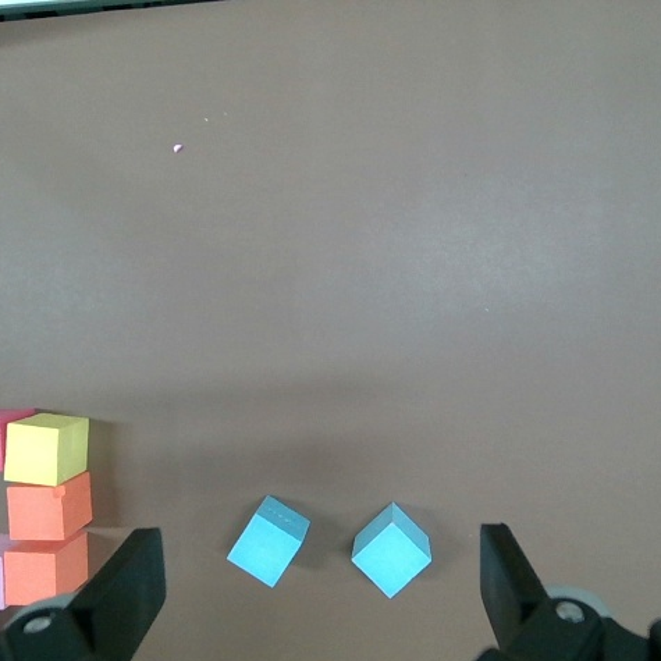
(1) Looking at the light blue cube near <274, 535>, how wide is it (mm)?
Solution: 59 mm.
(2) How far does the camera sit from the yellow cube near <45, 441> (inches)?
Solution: 22.5 in.
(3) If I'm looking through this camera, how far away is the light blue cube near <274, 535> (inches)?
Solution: 22.3 in.
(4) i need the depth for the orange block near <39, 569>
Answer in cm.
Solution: 57.6 cm.
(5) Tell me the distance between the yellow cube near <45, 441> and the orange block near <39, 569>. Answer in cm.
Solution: 14.0 cm.
